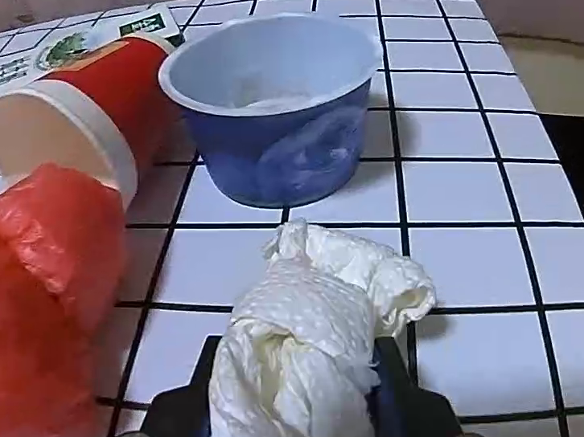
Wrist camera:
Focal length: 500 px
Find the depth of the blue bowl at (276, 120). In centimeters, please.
15.8 cm
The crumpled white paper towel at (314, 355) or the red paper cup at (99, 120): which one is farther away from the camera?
The red paper cup
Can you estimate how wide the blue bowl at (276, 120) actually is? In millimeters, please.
77 mm
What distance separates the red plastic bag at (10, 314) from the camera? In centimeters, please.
11.2 cm
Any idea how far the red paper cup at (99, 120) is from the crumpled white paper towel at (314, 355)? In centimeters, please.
11.4 cm
